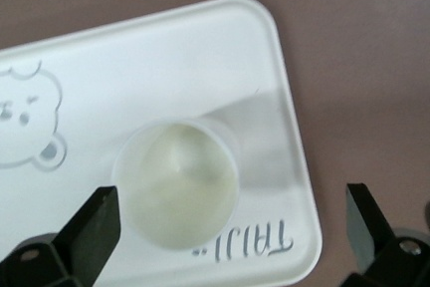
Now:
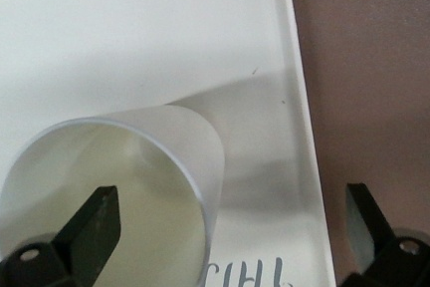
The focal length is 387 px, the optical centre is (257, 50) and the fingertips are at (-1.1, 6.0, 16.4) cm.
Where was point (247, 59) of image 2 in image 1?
[251, 83]
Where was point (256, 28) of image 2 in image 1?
[255, 62]
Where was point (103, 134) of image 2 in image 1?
[157, 140]
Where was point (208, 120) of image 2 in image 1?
[227, 126]
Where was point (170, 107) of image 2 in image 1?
[201, 118]
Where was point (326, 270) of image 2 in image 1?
[314, 226]
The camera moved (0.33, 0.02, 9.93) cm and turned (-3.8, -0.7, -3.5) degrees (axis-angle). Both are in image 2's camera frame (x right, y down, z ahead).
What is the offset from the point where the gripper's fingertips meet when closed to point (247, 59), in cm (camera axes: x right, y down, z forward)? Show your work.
In image 1: (251, 83)
Lens distortion: small
Without the rotation = (251, 83) rotated by (3.8, 0.7, 3.5) degrees = (255, 57)
Shift in x = 255 - 247 = 8 px, too small to triangulate
Depth by eye ≈ 20.4 cm
Right of the camera = (x - centre x) × depth / focal length = (247 - 257) × 20.4 / 387 = -0.5 cm
Down from the camera = (y - centre y) × depth / focal length = (59 - 50) × 20.4 / 387 = 0.5 cm
Offset = (right, down, depth) - fingertips = (-0.5, 0.5, 20.4) - (-1.1, 6.0, 16.4) = (0.6, -5.5, 4.0) cm
Would closing now pinch that exact spot? no
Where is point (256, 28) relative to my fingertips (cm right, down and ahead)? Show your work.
In image 1: (255, 62)
Lens distortion: small
Without the rotation = (255, 62) rotated by (3.8, 0.7, 3.5) degrees = (260, 36)
Shift in y = 36 - 28 = 8 px, too small to triangulate
Depth by eye ≈ 20.3 cm
Right of the camera = (x - centre x) × depth / focal length = (256 - 257) × 20.3 / 387 = -0.1 cm
Down from the camera = (y - centre y) × depth / focal length = (28 - 50) × 20.3 / 387 = -1.2 cm
Offset = (right, down, depth) - fingertips = (-0.1, -1.2, 20.3) - (-1.1, 6.0, 16.4) = (1.0, -7.2, 3.9) cm
Would closing now pinch that exact spot? no
